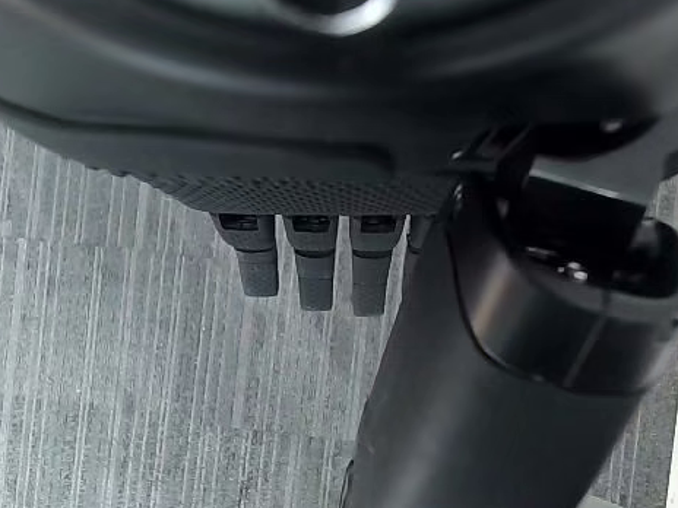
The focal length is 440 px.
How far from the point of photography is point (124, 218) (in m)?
0.620

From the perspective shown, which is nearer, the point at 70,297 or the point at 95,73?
the point at 95,73

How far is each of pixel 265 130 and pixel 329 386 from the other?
0.557m

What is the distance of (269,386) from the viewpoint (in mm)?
589

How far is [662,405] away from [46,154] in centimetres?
88.6

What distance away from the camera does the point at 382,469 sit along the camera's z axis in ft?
0.258

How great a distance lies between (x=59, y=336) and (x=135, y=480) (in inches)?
8.72

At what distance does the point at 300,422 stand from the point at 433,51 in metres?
0.591

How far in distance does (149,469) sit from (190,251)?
30.0 centimetres

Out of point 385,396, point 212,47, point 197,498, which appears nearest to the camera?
point 212,47

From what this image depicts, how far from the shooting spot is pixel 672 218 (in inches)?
21.87

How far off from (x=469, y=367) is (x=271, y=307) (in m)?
0.550

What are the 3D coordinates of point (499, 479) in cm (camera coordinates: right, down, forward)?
(2.5, 3.5, 6.4)

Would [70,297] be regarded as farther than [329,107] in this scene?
Yes

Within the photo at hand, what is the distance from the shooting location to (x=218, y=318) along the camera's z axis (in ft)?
1.968

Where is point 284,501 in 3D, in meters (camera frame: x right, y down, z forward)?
(-0.074, 0.334, 0.577)

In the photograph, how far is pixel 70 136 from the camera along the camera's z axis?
0.060m

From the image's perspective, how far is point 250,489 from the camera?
1.909 feet

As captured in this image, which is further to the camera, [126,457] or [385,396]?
[126,457]

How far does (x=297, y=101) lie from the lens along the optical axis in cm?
5.5

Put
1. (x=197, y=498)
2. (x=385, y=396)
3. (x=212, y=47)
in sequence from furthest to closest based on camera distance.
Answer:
(x=197, y=498)
(x=385, y=396)
(x=212, y=47)

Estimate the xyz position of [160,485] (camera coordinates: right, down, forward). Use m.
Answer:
(-0.242, 0.314, 0.591)

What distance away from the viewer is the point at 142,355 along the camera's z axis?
1.984ft
